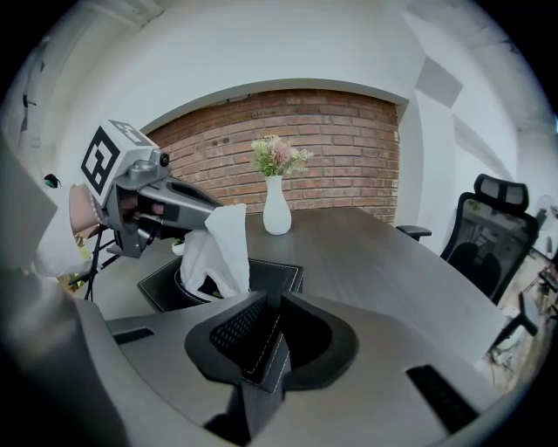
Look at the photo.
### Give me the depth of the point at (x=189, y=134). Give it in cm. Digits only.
60.4

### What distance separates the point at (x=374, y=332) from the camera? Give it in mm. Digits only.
43

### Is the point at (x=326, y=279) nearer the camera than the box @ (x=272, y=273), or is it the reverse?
box @ (x=272, y=273)

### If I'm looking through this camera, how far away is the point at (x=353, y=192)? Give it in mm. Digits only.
700

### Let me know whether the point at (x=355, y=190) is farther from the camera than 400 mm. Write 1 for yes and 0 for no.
1

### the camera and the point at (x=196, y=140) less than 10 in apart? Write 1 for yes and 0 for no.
0

